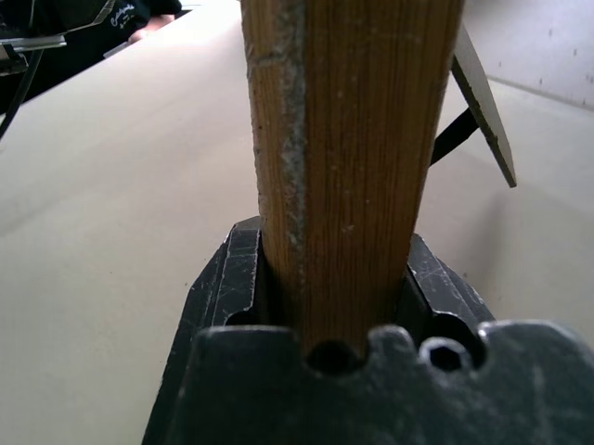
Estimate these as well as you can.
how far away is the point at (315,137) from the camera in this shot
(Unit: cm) The point at (315,137) appears at a camera distance of 5.9 centimetres.
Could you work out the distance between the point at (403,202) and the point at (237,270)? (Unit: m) The real-world distance between the point at (403,202) and the point at (237,270) is approximately 0.034 metres.
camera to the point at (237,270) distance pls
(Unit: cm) The point at (237,270) is at a depth of 7.2 centimetres.
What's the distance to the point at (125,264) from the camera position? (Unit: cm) From where the picture was taken, the point at (125,264) is about 21.1 centimetres away.
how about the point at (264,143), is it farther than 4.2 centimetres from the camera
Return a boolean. True
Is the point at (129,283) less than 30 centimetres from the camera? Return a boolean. True
